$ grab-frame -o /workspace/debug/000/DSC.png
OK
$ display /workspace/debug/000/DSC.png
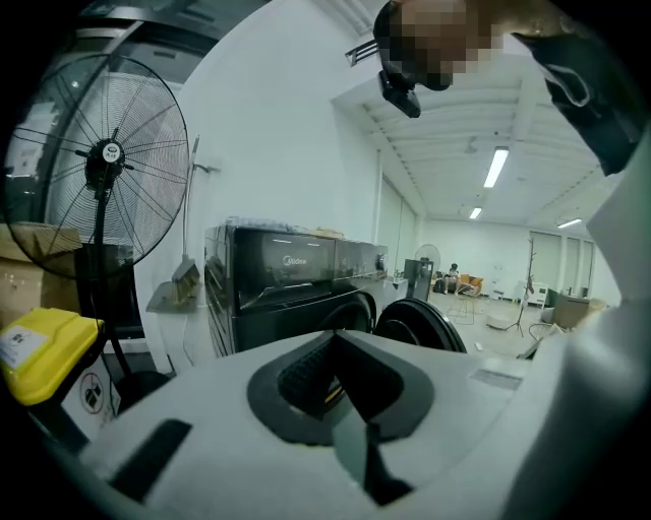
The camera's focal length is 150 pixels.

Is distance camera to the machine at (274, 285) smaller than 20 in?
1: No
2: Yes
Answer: 2
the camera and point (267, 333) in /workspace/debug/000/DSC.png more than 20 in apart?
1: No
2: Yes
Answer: 1
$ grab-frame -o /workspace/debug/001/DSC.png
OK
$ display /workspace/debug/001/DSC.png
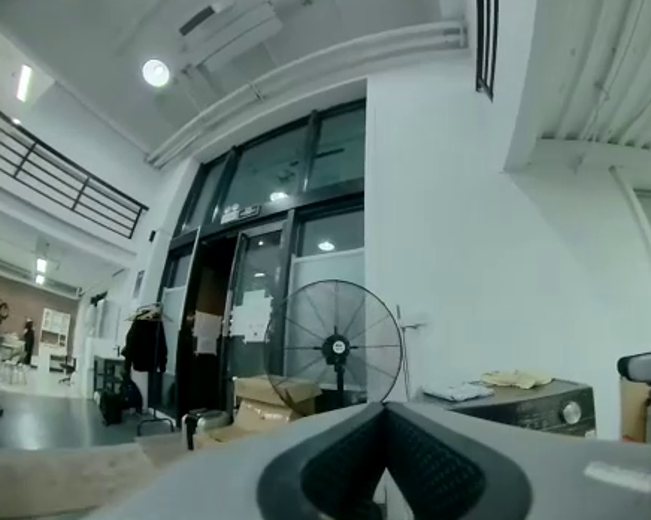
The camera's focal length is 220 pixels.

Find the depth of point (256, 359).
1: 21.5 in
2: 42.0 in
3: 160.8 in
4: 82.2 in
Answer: 4
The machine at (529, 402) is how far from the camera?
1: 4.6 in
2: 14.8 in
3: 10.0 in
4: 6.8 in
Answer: 2
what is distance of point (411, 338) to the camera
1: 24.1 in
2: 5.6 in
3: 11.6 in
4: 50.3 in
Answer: 4
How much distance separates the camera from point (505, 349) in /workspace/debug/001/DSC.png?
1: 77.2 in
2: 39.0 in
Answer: 2
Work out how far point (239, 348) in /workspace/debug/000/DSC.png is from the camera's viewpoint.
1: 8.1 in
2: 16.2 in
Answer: 1
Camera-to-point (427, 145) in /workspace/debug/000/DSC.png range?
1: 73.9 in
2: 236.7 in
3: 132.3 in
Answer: 1
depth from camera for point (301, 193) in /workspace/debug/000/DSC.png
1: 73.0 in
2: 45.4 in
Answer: 2
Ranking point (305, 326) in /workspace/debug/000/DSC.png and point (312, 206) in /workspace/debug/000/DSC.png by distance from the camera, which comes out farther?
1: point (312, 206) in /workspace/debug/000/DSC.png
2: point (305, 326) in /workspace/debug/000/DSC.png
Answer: 1
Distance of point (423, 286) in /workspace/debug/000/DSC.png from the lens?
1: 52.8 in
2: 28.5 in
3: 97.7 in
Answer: 3
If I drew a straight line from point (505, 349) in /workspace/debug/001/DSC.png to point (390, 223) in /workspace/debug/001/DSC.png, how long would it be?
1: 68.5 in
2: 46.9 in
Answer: 2
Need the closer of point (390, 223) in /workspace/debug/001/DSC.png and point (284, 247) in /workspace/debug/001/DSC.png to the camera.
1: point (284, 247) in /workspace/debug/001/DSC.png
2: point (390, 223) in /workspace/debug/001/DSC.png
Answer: 2
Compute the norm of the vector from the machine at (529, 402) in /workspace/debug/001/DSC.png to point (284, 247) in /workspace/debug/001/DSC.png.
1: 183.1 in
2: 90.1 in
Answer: 2
